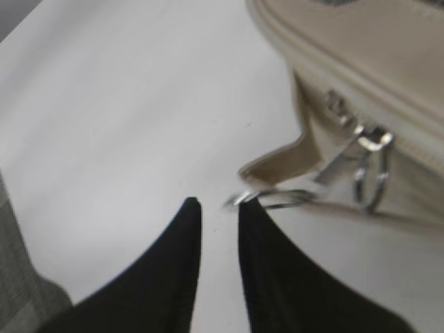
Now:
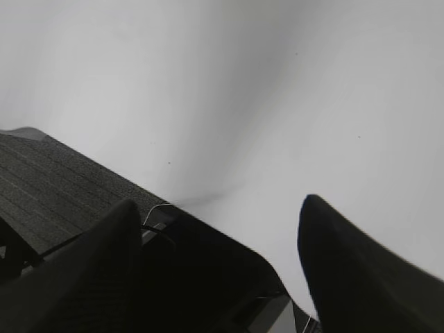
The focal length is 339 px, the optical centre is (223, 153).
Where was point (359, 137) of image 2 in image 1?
out of view
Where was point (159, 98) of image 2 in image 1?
out of view
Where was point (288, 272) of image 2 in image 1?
out of view
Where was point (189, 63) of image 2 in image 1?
out of view
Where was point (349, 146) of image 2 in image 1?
out of view
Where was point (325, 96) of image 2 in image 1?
out of view
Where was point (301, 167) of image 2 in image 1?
out of view
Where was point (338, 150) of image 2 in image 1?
out of view
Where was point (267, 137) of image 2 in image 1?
out of view
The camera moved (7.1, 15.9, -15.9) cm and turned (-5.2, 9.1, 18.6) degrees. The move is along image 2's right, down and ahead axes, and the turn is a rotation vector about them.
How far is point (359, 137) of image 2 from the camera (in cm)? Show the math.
Match in image 1: out of view, so can't triangulate
Depth: about 25.3 cm
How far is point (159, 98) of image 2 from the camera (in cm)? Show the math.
Match in image 1: out of view, so can't triangulate
Depth: about 31.7 cm
